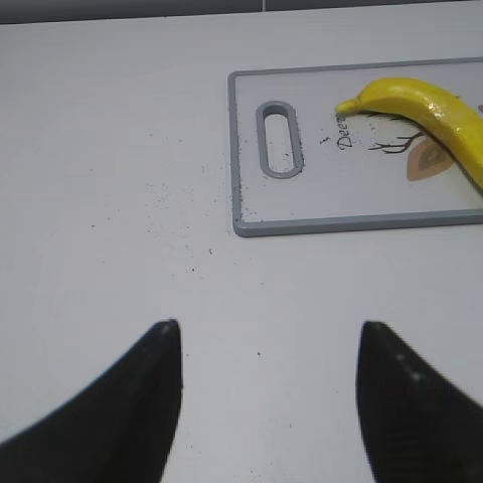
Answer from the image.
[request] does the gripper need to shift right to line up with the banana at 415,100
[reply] yes
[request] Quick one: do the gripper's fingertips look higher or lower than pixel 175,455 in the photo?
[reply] Higher.
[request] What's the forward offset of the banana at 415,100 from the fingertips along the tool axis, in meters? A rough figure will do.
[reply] Approx. 0.38 m.
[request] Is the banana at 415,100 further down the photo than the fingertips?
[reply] No.
